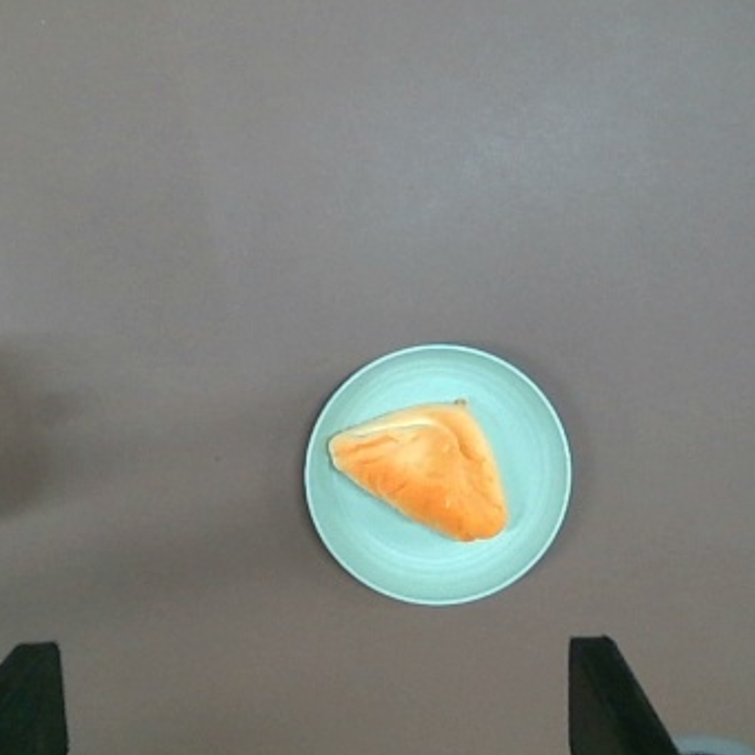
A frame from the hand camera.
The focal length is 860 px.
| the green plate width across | 19.9 cm |
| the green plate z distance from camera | 65.6 cm |
